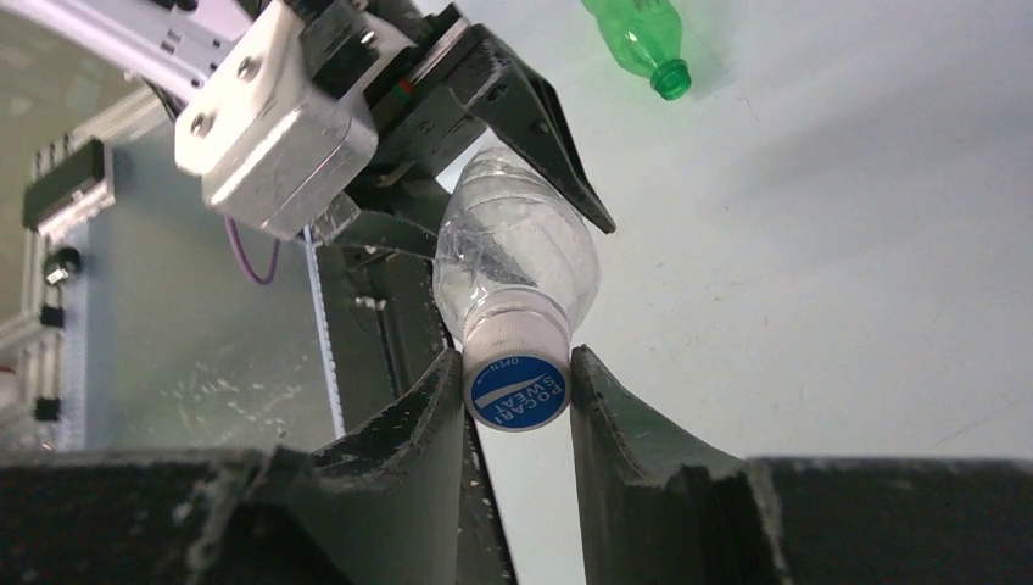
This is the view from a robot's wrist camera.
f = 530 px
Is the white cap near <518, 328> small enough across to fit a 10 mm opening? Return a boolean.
False
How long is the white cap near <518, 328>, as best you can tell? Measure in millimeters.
About 37 mm
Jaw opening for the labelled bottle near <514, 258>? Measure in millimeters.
About 56 mm
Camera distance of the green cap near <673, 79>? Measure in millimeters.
About 425 mm
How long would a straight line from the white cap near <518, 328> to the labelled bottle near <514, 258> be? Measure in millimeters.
About 44 mm
